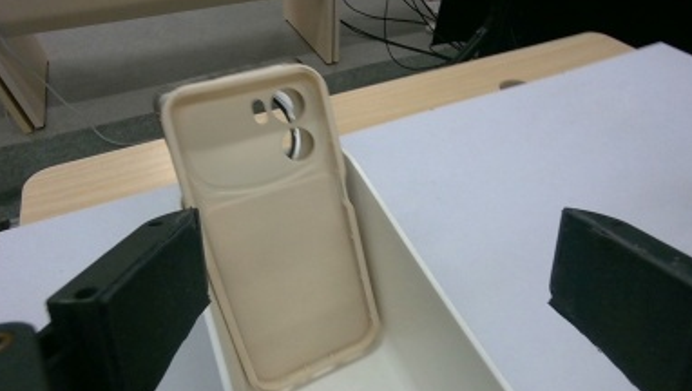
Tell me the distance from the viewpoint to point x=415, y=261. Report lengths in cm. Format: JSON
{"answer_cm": 17.7}

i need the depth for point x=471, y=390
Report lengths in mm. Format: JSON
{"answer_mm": 163}

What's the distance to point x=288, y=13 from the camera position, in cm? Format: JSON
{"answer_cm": 207.6}

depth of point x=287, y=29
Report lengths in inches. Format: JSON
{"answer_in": 82.6}

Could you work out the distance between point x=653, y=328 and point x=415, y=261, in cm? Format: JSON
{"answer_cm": 11.0}

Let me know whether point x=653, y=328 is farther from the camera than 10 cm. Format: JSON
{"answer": false}

